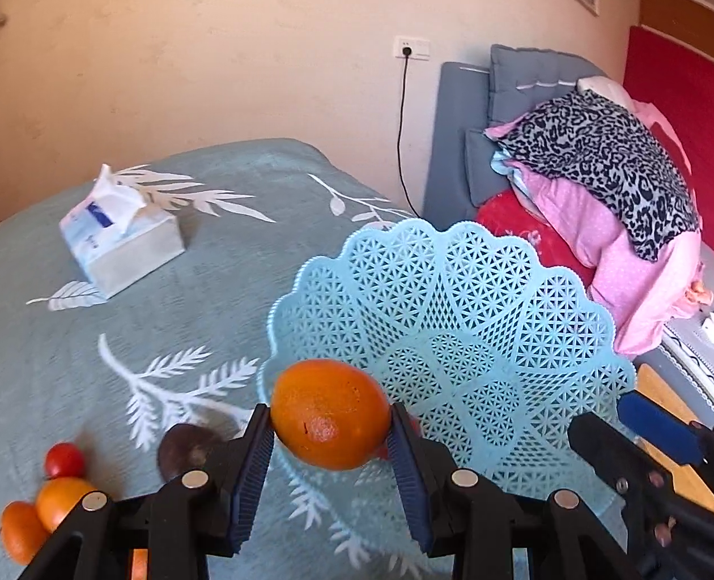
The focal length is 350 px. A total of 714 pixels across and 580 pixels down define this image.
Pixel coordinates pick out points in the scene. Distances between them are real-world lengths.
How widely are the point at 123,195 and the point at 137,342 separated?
0.139 m

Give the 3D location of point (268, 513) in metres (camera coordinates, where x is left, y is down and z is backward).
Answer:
(0.044, 0.115, -0.149)

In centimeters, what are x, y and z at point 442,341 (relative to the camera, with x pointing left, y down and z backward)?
(-6.0, 3.5, -23.6)

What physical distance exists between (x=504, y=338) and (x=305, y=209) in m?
0.240

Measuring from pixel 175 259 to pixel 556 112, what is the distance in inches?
60.15

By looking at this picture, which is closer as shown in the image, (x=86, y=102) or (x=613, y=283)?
(x=86, y=102)

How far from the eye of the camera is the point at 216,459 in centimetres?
8.2

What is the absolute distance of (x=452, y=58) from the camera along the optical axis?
4.027 ft

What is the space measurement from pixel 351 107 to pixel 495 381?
1.203m

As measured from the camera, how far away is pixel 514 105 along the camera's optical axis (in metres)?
1.229

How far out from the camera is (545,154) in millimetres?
1146

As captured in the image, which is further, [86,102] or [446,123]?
[446,123]

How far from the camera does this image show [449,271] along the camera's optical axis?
24.9 cm

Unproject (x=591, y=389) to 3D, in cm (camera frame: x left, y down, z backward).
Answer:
(-15.1, 5.8, -17.9)

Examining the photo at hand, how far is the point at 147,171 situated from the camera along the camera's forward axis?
1.271ft

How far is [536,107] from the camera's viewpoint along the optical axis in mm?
1222

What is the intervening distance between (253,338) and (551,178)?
1.259 m

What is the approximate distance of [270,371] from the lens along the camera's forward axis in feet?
0.527

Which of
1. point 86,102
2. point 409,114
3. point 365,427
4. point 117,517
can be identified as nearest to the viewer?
point 117,517

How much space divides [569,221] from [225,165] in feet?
3.735

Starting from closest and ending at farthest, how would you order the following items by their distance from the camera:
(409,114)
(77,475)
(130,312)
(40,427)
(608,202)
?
(77,475) < (40,427) < (130,312) < (608,202) < (409,114)

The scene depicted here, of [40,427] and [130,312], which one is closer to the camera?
[40,427]

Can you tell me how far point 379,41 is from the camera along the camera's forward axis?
3.427ft
